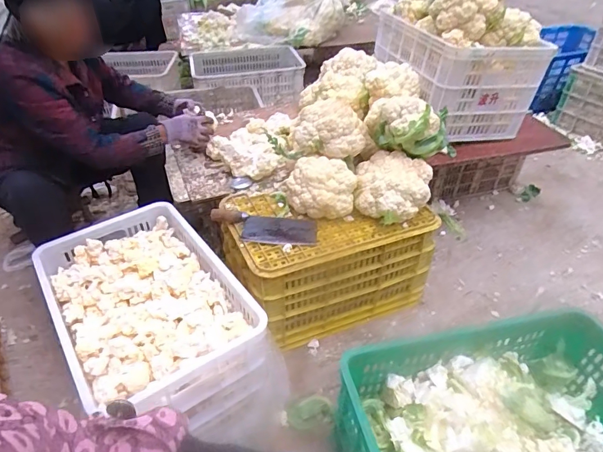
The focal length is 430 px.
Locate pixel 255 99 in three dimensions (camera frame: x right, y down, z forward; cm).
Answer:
(-19.9, -53.6, 178.8)

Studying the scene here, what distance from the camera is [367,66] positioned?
4.534ft

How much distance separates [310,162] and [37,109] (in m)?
0.698

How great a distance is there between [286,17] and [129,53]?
0.831 meters

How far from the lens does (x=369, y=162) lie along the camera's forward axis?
1137 mm

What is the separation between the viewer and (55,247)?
3.281 feet

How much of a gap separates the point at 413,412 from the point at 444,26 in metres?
1.094

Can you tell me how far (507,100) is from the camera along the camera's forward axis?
4.669 feet

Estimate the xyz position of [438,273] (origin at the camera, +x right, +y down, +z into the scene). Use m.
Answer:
(0.429, 0.150, 1.388)

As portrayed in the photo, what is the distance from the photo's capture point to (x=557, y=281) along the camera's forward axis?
1399 mm

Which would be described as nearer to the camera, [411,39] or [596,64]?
[411,39]

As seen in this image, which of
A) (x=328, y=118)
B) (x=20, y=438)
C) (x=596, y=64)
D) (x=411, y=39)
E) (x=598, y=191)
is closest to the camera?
(x=20, y=438)

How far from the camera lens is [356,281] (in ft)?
3.595

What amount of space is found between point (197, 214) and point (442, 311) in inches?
35.60

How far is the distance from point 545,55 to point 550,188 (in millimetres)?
655

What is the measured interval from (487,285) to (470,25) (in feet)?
2.572

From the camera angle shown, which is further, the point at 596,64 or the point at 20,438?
the point at 596,64

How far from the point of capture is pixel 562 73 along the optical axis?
2.309 meters

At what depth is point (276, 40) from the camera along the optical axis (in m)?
2.181

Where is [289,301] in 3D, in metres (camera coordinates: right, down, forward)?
(-0.031, 0.181, 1.027)

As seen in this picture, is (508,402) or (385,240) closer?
(508,402)

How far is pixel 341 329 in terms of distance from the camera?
117.4 centimetres

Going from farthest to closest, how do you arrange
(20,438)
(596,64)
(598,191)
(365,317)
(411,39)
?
(596,64) → (598,191) → (411,39) → (365,317) → (20,438)
